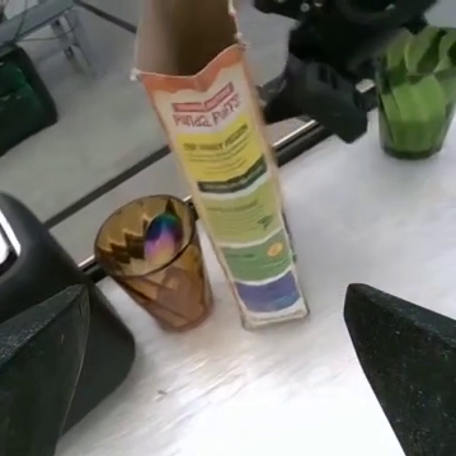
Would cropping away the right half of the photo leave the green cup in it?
No

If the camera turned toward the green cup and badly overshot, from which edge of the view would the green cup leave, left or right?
Left

